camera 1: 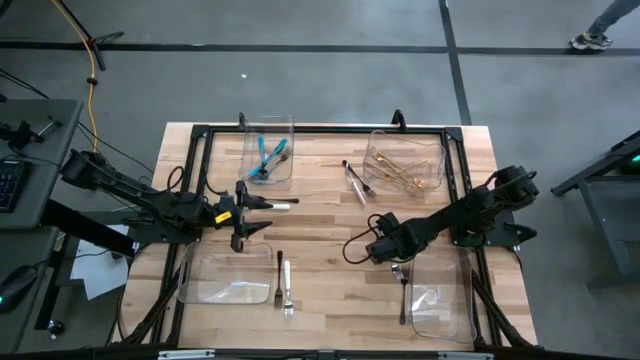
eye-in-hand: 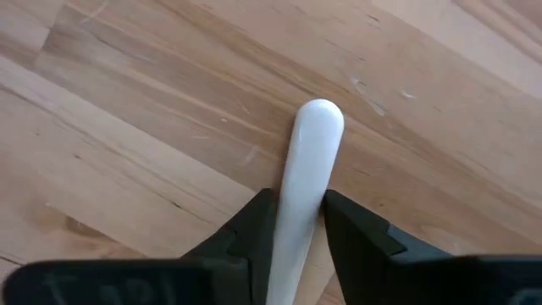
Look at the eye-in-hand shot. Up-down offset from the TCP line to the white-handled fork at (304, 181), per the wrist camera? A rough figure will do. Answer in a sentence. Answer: Moving 13 millimetres up aligns it.
